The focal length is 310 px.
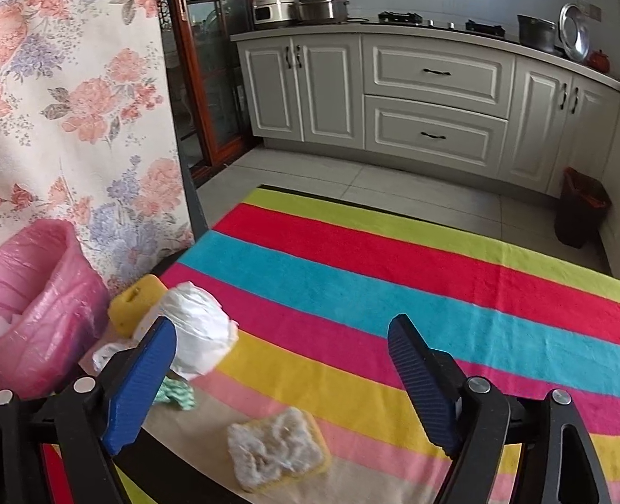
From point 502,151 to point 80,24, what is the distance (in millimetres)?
1639

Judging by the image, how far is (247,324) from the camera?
0.291 metres

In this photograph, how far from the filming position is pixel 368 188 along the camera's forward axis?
1.577m

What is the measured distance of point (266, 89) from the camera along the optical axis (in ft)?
5.484

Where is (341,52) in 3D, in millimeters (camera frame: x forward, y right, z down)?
(1345, 176, -988)

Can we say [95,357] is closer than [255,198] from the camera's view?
Yes

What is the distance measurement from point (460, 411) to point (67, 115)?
57.2 centimetres

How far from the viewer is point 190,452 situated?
197 millimetres

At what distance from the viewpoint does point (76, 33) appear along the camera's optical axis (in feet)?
0.999

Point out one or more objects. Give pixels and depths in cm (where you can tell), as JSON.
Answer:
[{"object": "dark floor bin", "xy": [584, 209]}, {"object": "striped cloth", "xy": [434, 291], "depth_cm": 30.3}, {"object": "worn yellow sponge", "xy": [278, 449], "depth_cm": 17.6}, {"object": "white bag", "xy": [199, 332], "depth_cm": 22.9}]

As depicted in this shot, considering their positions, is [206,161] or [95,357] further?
[206,161]

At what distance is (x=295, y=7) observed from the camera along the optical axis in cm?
147.9

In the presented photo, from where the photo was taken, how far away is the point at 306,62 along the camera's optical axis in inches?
57.37

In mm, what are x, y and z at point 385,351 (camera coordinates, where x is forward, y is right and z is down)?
(260, 66, 86)

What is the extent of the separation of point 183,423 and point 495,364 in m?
0.271

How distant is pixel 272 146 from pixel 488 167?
1.339 meters

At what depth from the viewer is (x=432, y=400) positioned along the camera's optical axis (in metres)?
0.077

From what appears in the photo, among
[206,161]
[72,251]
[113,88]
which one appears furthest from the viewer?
[206,161]
